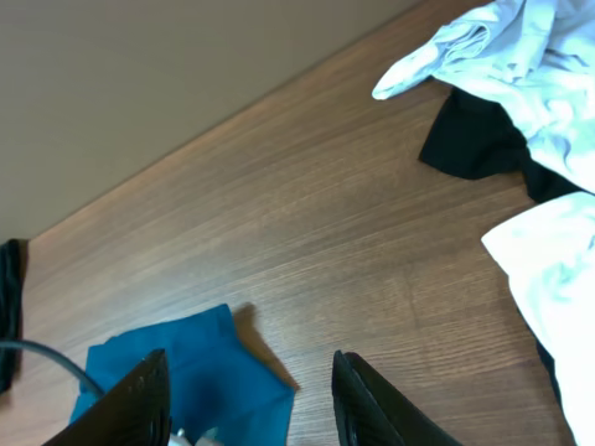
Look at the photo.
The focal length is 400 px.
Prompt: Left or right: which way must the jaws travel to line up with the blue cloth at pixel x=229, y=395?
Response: Left.

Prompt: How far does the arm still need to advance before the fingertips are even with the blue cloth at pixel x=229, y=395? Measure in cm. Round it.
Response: Approximately 24 cm.

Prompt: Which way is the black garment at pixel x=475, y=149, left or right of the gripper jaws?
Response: Right.

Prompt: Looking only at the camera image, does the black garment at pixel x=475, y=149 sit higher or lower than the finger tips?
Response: Higher.

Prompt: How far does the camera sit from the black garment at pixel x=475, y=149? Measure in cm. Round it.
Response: Approximately 37 cm.

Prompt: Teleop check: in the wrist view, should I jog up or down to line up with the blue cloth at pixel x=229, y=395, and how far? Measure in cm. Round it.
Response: Down: 27 cm.

